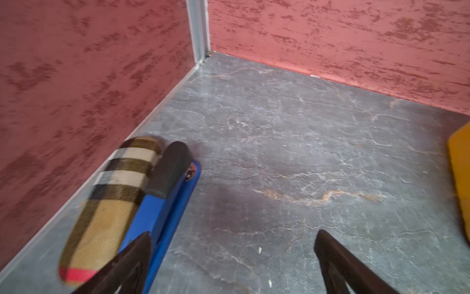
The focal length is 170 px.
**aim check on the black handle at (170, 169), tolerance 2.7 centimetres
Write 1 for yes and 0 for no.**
0

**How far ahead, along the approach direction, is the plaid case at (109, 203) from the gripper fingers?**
7.2 centimetres.

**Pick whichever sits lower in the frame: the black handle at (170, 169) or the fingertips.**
The fingertips.

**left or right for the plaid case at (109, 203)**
Left.

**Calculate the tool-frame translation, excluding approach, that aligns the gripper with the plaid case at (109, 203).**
13.1 centimetres left; 4.3 centimetres down.

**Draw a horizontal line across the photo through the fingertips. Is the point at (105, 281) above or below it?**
Below.

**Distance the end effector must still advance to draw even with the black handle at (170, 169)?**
9.0 centimetres.

